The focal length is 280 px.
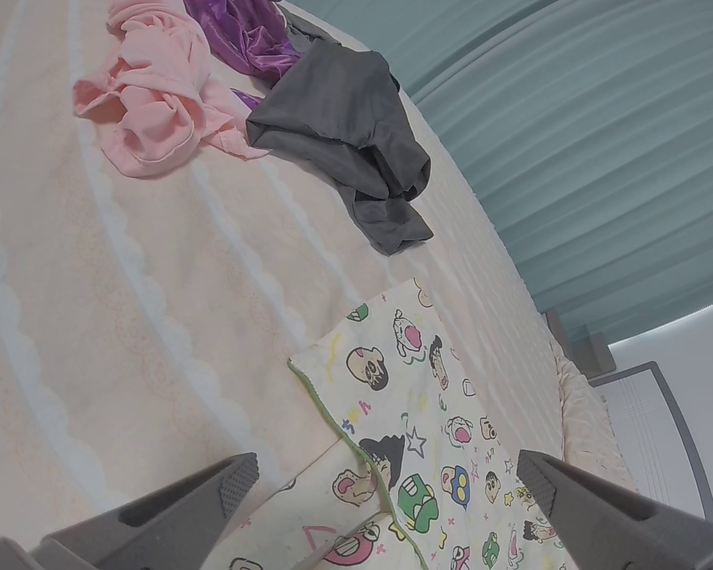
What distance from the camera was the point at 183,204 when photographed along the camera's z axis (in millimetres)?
182

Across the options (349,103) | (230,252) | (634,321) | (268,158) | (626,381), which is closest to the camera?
(230,252)

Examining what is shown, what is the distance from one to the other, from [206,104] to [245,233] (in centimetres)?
13.7

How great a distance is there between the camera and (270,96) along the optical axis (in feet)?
0.84

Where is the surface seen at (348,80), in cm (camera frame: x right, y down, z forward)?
(-1.6, -27.2, 32.7)

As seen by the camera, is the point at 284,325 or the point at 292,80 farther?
the point at 292,80

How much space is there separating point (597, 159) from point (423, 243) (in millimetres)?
1286

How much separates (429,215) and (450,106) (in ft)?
3.68

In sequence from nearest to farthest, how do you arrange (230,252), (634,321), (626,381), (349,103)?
(230,252)
(349,103)
(626,381)
(634,321)

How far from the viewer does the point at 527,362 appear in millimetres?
603

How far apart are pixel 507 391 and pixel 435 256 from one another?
10.94 inches

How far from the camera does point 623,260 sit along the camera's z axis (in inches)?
41.62

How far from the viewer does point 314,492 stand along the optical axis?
141 mm

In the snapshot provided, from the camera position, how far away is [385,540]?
145 mm

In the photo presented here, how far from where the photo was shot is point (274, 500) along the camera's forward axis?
127 millimetres

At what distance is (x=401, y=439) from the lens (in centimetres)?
19.0

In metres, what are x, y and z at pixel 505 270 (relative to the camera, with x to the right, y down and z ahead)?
(0.503, -0.059, 0.860)

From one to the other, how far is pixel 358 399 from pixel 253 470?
0.11 meters

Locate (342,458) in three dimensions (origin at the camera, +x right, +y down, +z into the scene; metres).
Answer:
(-0.012, 0.117, 0.165)

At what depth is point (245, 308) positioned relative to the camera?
0.18 metres

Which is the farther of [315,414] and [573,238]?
[573,238]

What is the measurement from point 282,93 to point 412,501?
0.41 m
